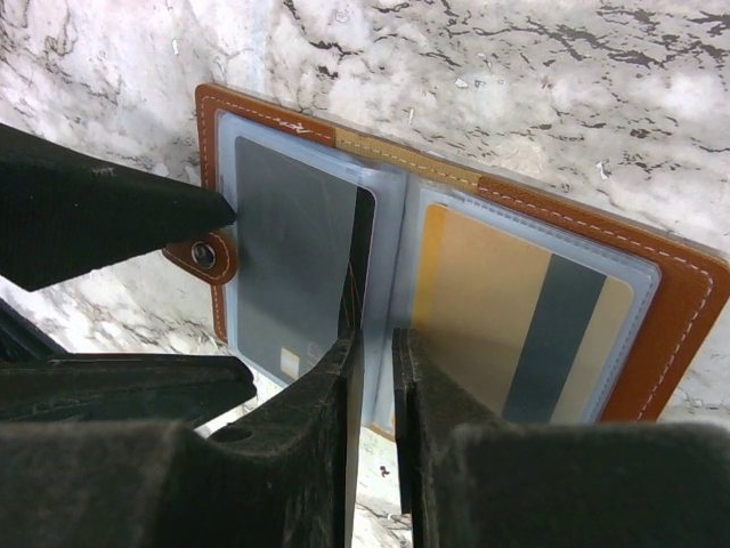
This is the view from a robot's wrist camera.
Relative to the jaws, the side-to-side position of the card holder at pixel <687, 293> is 0.065 meters to the right.
